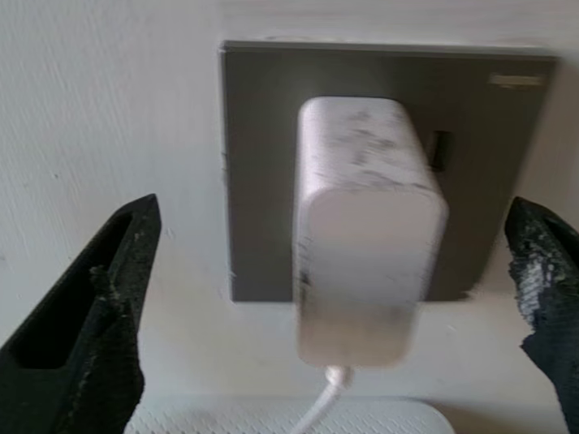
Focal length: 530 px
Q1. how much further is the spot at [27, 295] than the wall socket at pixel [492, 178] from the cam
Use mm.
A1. It's 28 mm farther away.

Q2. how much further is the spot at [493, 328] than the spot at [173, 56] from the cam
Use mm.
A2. It's 71 mm farther away.

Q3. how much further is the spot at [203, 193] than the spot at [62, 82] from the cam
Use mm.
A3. It's 22 mm farther away.

